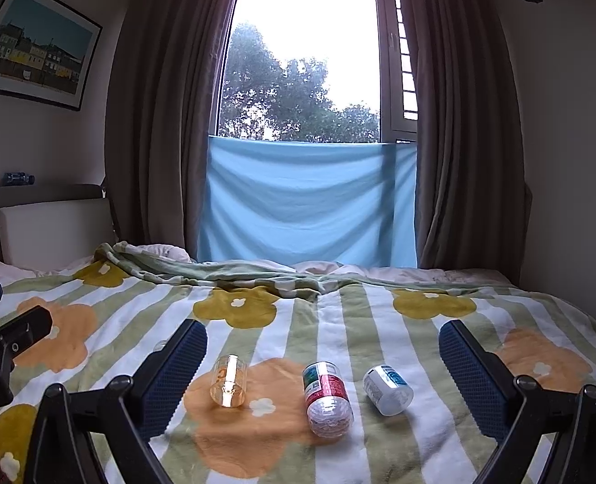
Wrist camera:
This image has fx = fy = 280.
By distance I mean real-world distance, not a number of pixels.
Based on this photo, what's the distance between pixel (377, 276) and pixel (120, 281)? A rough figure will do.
Straight line: 93 centimeters.
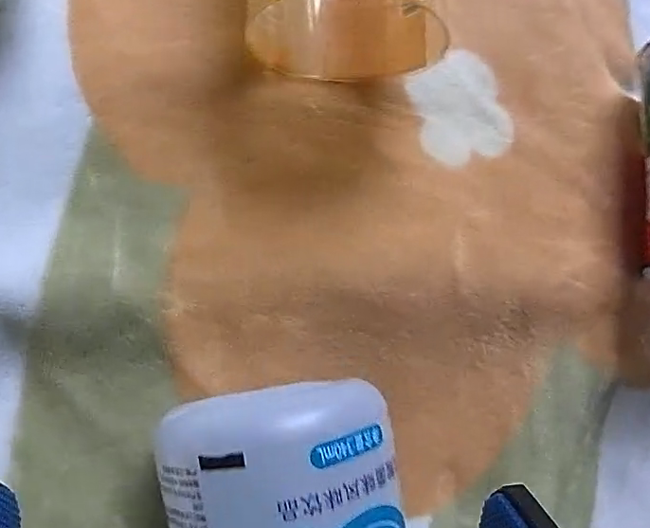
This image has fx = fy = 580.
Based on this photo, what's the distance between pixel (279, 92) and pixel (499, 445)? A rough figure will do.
Straight line: 14 centimeters.
